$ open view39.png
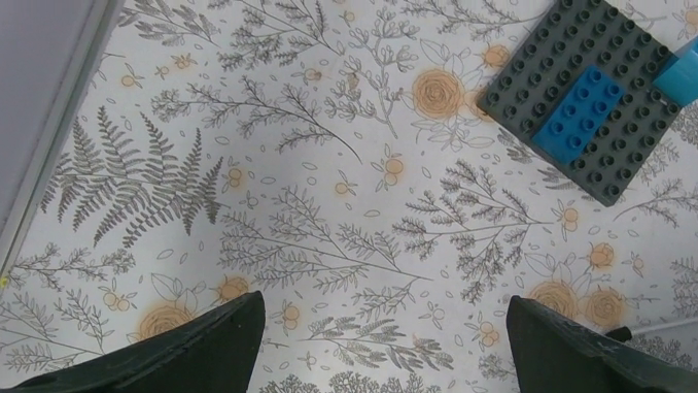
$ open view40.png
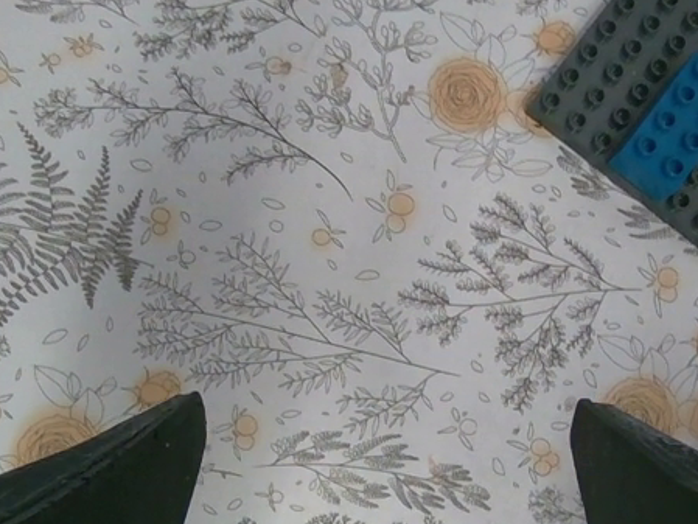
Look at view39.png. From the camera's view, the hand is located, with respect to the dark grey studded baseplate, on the left.
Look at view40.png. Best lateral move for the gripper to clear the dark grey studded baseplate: left.
